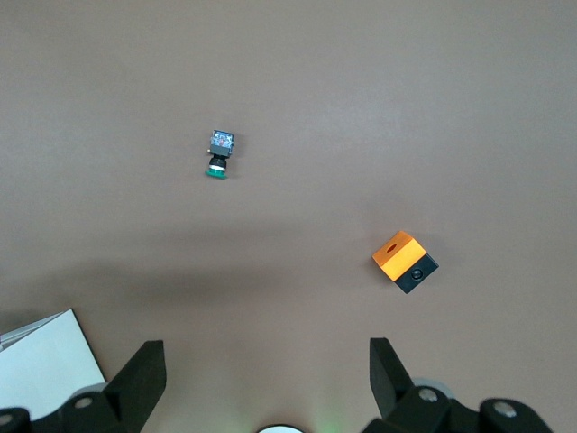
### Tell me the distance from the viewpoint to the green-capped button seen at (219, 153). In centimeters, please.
59.8 cm

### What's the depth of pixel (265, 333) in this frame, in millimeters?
673 mm

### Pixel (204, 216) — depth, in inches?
25.3 in

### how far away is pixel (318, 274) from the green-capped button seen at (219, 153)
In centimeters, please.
28.2 cm

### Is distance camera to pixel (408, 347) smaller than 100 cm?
yes

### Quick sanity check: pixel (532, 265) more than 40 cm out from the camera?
yes

